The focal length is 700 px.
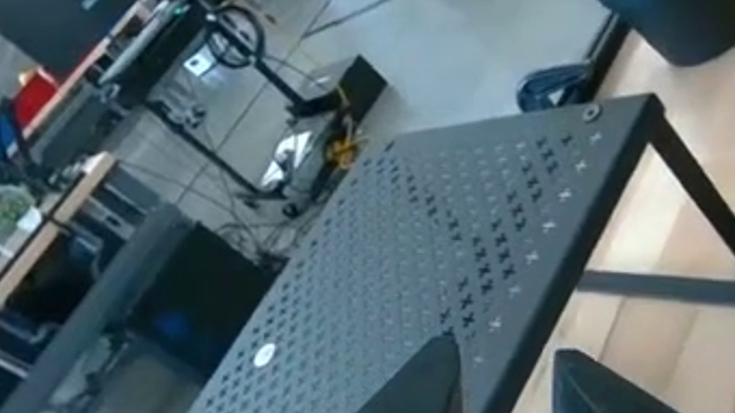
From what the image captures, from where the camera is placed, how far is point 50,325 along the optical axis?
9.159 ft

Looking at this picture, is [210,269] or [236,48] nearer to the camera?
[210,269]

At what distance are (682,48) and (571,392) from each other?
0.51 m

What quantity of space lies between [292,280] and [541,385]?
0.17 m

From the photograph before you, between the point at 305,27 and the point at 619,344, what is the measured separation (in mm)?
5050

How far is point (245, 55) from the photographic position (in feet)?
10.93

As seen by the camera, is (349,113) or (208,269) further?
(349,113)

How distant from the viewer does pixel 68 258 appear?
2.79 metres

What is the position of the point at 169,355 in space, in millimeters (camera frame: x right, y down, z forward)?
(-704, 540, 2575)

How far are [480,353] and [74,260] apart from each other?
278.2 centimetres

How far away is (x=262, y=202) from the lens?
3.41 metres

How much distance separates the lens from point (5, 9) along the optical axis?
2.96 m

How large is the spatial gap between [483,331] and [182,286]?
8.033 feet

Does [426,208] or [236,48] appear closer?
[426,208]

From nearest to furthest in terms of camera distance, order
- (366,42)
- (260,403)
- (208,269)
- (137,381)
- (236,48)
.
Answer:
(260,403)
(208,269)
(137,381)
(236,48)
(366,42)

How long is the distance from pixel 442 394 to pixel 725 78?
499mm

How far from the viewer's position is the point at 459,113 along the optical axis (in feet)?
9.10

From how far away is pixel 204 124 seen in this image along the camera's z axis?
4143mm

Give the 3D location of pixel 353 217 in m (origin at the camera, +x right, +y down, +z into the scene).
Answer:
(-0.007, 0.007, 0.423)

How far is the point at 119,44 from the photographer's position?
3398 millimetres

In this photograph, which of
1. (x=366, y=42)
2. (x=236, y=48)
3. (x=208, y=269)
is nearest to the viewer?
(x=208, y=269)

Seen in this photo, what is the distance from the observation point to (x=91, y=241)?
277.6 cm

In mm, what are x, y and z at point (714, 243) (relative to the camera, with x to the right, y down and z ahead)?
(213, 22, 408)
